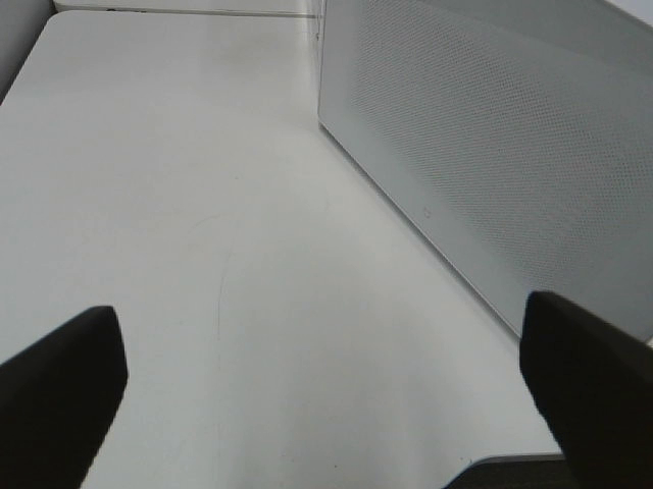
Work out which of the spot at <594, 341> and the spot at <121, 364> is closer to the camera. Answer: The spot at <594, 341>.
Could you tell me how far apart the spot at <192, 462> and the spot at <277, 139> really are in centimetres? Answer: ~32.3cm.
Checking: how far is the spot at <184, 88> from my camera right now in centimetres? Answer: ~58.5cm.
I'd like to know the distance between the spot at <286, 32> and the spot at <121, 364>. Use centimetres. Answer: ~63.0cm.
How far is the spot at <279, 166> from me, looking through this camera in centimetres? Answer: ~50.9cm.
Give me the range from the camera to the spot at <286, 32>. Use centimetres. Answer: ~68.0cm.
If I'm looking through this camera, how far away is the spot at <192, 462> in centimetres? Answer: ~32.4cm.
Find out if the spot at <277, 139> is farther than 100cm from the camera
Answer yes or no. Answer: No.
